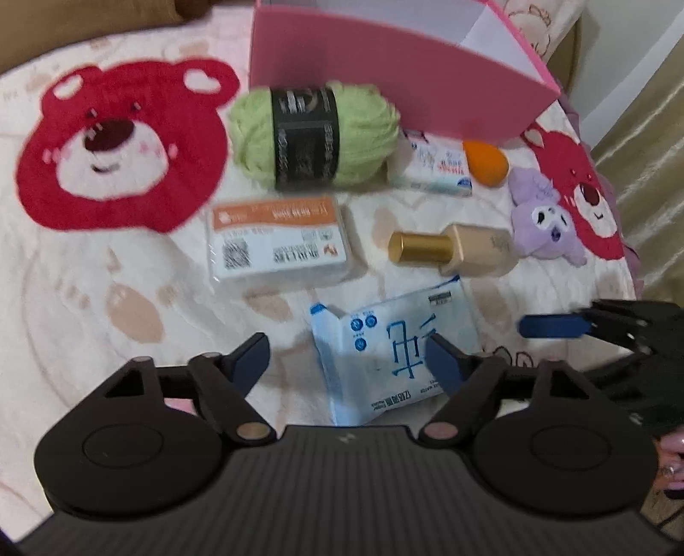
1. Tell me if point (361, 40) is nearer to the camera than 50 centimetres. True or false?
true
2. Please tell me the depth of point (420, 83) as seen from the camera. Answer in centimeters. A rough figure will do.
about 23 centimetres
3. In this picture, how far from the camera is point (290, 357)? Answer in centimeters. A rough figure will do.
about 19 centimetres
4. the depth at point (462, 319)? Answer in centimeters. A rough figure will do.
about 22 centimetres
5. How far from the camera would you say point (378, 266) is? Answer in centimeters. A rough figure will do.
about 23 centimetres
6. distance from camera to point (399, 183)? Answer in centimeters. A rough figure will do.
about 26 centimetres
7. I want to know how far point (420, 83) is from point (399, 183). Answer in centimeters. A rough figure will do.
about 9 centimetres
